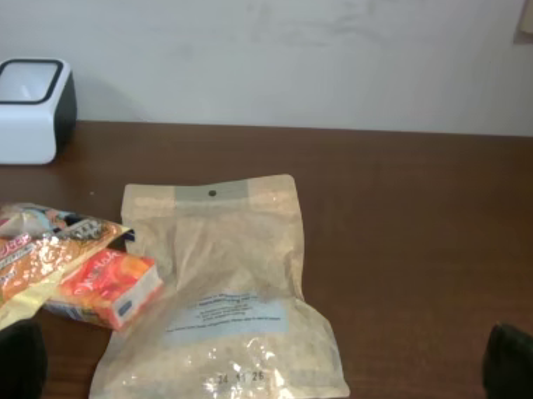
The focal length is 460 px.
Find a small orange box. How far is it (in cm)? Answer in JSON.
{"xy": [103, 287], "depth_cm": 29.7}
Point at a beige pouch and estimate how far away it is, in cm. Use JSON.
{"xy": [218, 293], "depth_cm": 29.2}
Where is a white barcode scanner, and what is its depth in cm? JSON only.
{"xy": [24, 108], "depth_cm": 49.0}
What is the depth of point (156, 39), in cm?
58.2
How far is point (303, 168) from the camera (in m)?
0.527
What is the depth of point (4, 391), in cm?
8.1
